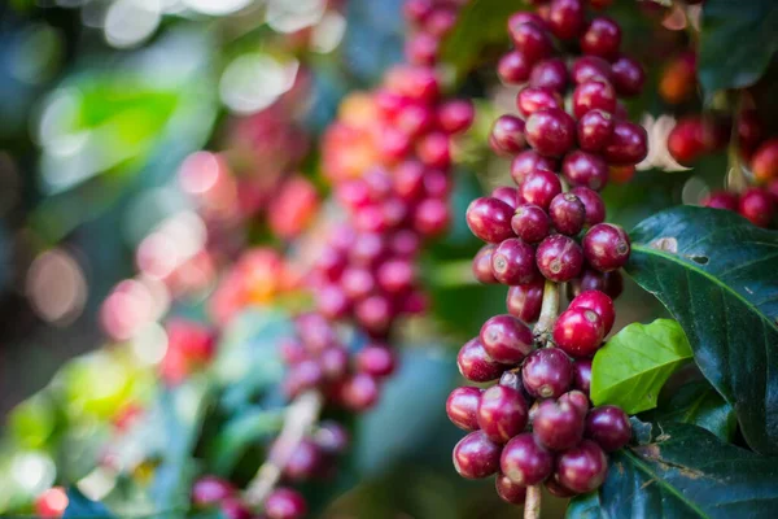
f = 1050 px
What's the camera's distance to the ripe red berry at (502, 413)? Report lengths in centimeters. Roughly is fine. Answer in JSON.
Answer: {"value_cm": 28}
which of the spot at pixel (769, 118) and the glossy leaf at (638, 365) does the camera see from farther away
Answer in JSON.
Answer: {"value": "spot at pixel (769, 118)"}
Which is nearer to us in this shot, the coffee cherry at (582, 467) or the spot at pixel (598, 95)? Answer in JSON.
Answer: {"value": "coffee cherry at (582, 467)"}
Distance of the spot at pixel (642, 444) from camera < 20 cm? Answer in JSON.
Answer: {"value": false}
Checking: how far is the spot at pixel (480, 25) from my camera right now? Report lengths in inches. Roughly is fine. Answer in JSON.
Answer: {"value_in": 17}
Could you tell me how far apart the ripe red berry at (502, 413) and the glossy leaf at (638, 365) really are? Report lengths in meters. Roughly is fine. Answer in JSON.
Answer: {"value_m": 0.05}
